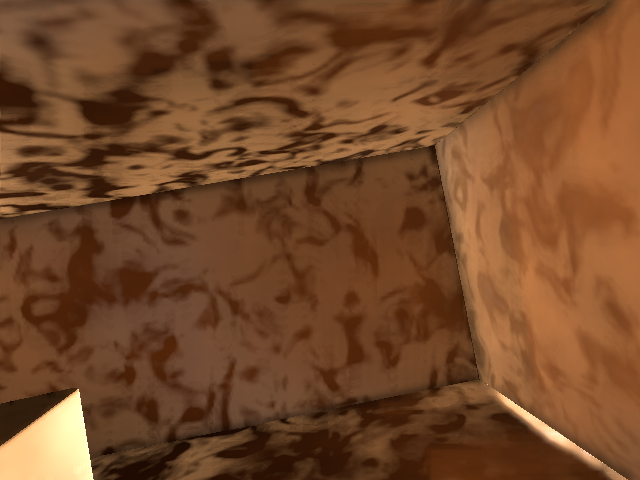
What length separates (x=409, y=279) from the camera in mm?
326

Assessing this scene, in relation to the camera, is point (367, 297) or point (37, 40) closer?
point (37, 40)

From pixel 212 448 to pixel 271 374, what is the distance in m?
0.06

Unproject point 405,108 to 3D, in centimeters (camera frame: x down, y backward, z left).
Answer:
(-7.0, -22.2, -4.5)

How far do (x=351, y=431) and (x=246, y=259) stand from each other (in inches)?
5.59

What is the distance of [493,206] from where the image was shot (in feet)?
0.85

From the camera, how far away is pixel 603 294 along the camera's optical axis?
0.18m

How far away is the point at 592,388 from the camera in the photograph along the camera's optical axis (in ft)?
0.64

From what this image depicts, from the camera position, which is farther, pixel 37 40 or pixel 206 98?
pixel 206 98

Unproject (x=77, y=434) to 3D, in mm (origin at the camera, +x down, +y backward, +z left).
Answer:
(79, -171, 99)

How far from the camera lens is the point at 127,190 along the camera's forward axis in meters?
0.29

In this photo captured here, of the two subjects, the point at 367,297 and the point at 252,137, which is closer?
the point at 252,137

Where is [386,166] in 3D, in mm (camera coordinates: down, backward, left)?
(-58, -329, -52)

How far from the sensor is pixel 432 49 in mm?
156

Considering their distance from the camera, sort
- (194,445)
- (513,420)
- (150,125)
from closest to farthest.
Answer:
(150,125) → (513,420) → (194,445)

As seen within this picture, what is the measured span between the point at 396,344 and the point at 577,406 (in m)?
0.13

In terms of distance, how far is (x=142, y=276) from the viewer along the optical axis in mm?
316

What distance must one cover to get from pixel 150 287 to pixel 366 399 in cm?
18.5

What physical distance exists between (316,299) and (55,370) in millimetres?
200

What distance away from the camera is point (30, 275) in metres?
0.31

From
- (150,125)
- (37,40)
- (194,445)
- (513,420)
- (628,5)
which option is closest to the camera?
(37,40)

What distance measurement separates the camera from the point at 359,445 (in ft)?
0.83

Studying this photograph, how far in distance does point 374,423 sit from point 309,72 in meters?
0.23
